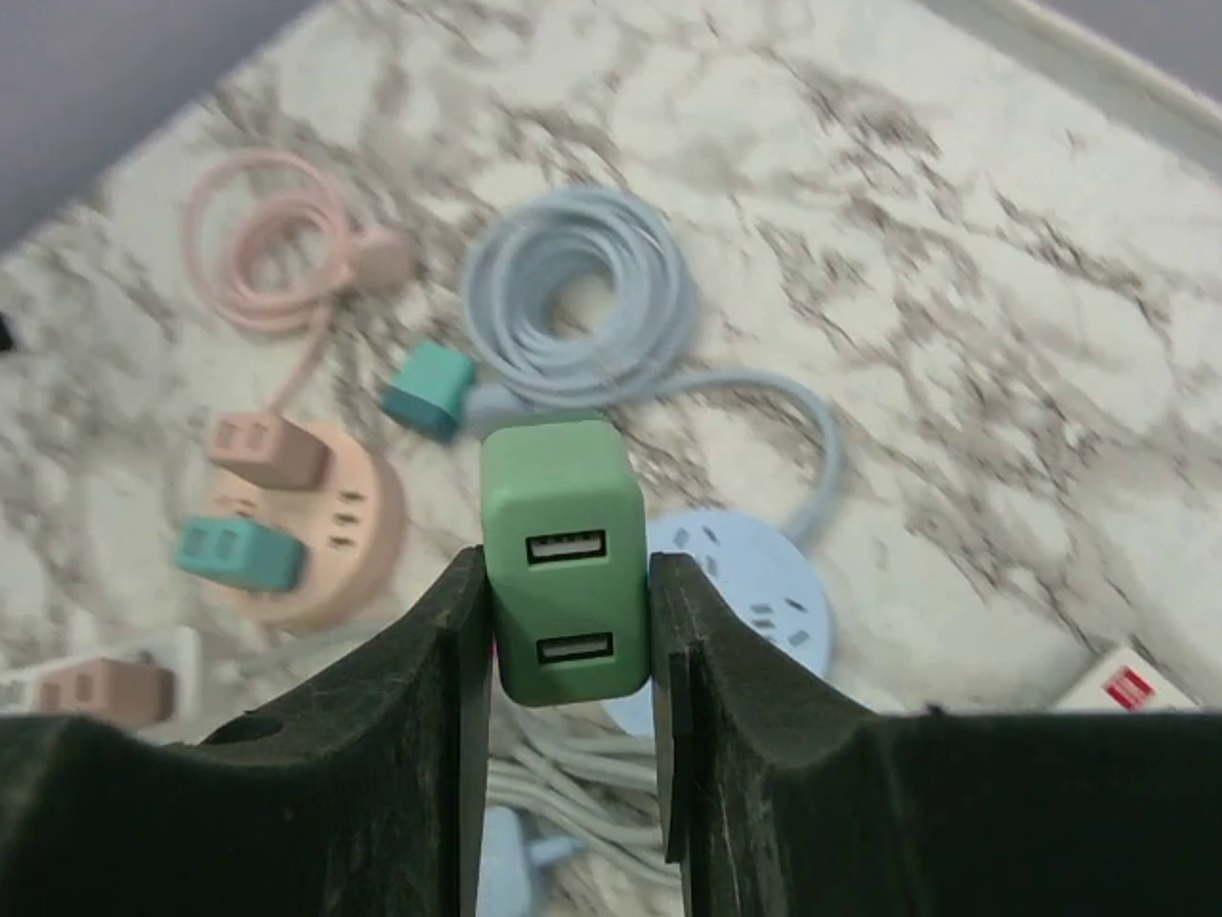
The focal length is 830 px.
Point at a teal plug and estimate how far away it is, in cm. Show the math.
Position in the image: (562, 501)
Edge pixels: (487, 568), (645, 555)
Size in pixels = √((645 - 487)² + (568 - 555)²) = 159 px
Actual size ≈ 2.5 cm
Distance = focal length × actual size / size in pixels = 830 × 2.5 / 159 = 13.1 cm
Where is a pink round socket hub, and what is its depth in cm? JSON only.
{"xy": [344, 516], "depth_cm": 42.2}
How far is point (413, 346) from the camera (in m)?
0.48
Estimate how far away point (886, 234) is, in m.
0.43
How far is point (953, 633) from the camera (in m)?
0.36
